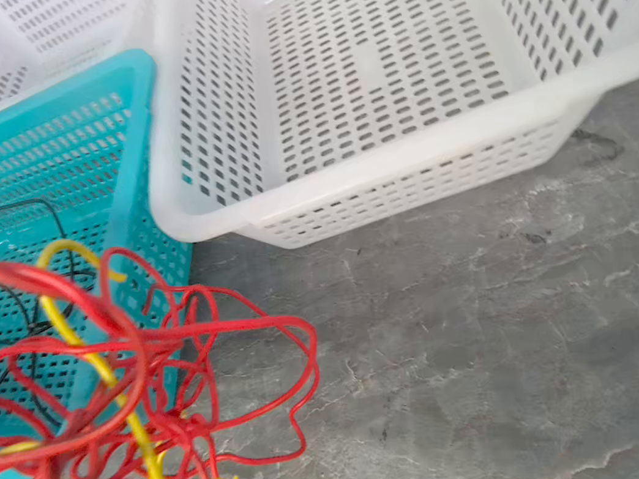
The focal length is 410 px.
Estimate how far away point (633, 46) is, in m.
0.157
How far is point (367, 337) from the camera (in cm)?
26.5
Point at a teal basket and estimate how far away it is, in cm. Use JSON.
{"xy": [60, 150], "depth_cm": 35.6}
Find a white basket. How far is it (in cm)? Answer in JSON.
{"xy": [386, 60], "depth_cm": 33.4}
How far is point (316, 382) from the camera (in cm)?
26.4
